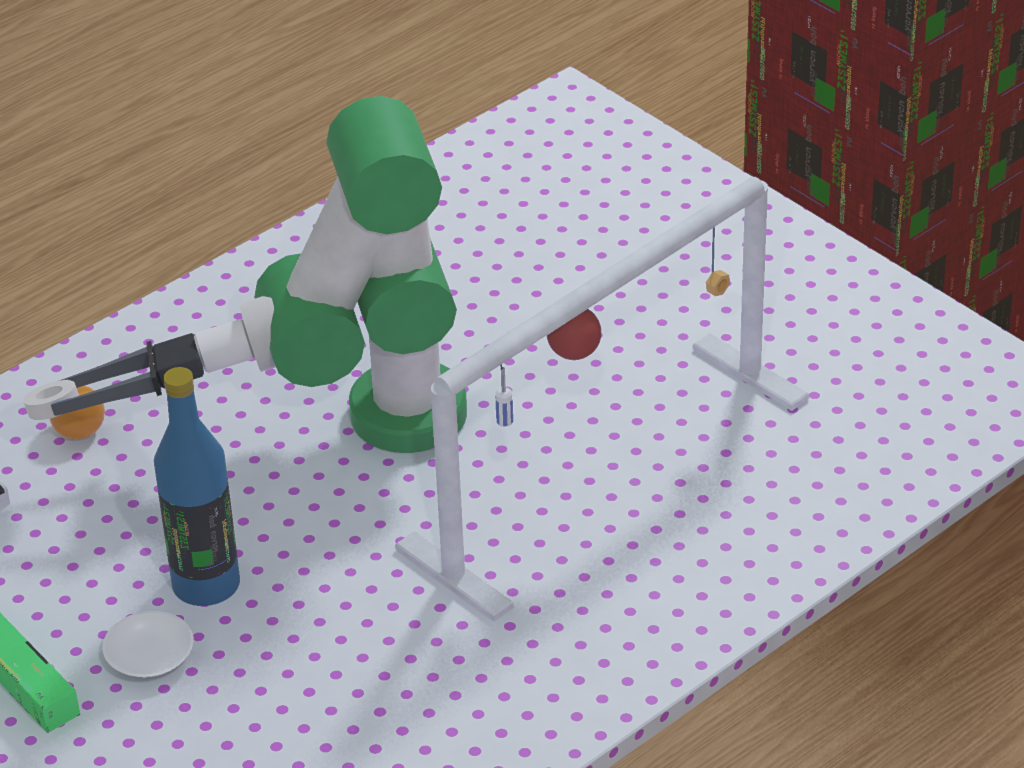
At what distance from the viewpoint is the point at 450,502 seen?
312.7 cm

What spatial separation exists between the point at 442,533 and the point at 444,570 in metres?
0.057

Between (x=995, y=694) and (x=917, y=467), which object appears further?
(x=995, y=694)

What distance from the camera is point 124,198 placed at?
528.7cm

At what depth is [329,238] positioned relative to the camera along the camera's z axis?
10.500ft

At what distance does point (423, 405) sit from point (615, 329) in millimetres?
297

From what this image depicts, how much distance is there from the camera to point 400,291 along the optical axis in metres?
3.231

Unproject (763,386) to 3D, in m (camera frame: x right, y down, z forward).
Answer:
(0.297, 0.003, 3.435)

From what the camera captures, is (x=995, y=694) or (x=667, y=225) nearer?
(x=667, y=225)

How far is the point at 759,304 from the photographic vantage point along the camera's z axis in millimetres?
3383

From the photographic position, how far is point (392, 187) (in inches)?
123.47

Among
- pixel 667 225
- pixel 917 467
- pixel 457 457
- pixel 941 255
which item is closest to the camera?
pixel 457 457

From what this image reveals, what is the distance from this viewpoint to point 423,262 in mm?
3247

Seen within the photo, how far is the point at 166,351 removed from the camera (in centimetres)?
328.6

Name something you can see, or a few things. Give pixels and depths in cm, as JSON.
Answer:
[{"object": "nut", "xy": [717, 283], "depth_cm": 329.5}, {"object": "bowl", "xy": [148, 643], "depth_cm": 315.4}]

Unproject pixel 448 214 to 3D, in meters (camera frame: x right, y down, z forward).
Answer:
(-0.081, -0.217, 3.721)

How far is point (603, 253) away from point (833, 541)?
580 mm

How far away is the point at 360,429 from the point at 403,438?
58mm
